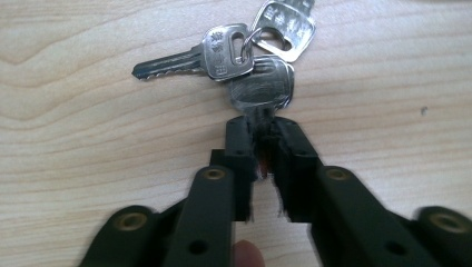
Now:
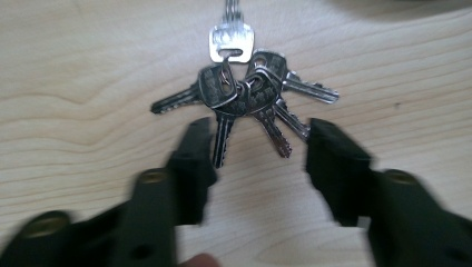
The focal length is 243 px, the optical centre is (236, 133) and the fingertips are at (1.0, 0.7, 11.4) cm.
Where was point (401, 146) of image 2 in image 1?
[420, 161]
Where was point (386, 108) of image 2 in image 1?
[410, 112]
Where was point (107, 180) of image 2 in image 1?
[46, 169]
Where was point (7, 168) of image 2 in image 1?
out of view
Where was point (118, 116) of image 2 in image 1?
[65, 86]
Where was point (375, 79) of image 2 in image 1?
[402, 74]
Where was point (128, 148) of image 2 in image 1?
[77, 129]
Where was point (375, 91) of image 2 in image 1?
[399, 90]
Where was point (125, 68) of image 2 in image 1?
[79, 22]
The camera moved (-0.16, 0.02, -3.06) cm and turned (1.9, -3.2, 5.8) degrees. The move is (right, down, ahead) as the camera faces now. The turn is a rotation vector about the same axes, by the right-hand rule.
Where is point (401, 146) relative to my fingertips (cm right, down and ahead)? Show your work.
Match in image 1: (420, 161)
Lens distortion: small
Corrected for the turn = (420, 161) rotated by (-1.9, 3.2, -5.8) degrees = (445, 150)
Parallax in x = 445 - 401 = 44 px
Pixels from centre = 445 - 236 = 209 px
Depth = (focal length * move right - pixels from centre * move ahead) / parallax = (243 * (-0.16) - 209 * (-3.06)) / 44 = (-38.88 - (-639.54)) / 44 = 600.66 / 44 = 13.7 cm
Right of the camera = (x - centre x) * depth / focal length = (401 - 236) * 13.7 / 243 = 9.3 cm
Down from the camera = (y - centre y) * depth / focal length = (146 - 133) * 13.7 / 243 = 0.7 cm
From the fingertips = (right, down, depth) - fingertips = (9.3, 0.7, 13.7) - (1.0, 0.7, 11.4) = (8.3, 0.0, 2.3) cm
Between the fingers? no
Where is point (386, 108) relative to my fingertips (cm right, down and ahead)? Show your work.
Match in image 1: (410, 112)
Lens distortion: small
Corrected for the turn = (410, 112) rotated by (-1.9, 3.2, -5.8) degrees = (428, 101)
Parallax in x = 428 - 386 = 42 px
Pixels from centre = 428 - 236 = 192 px
Depth = (focal length * move right - pixels from centre * move ahead) / parallax = (243 * (-0.16) - 192 * (-3.06)) / 42 = (-38.88 - (-587.52)) / 42 = 548.64 / 42 = 13.1 cm
Right of the camera = (x - centre x) * depth / focal length = (386 - 236) * 13.1 / 243 = 8.1 cm
Down from the camera = (y - centre y) * depth / focal length = (108 - 133) * 13.1 / 243 = -1.3 cm
From the fingertips = (right, down, depth) - fingertips = (8.1, -1.3, 13.1) - (1.0, 0.7, 11.4) = (7.1, -2.0, 1.7) cm
Between the fingers? no
